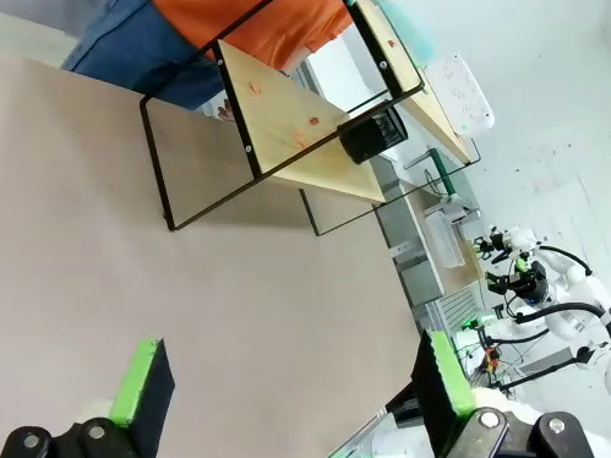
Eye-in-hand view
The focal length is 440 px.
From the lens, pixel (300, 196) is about 0.92 m away.
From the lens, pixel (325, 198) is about 1.01 m away.
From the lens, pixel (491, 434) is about 0.09 m away.
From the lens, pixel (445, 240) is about 2.37 m away.
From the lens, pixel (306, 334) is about 0.73 m away.
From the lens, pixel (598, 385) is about 3.08 m away.
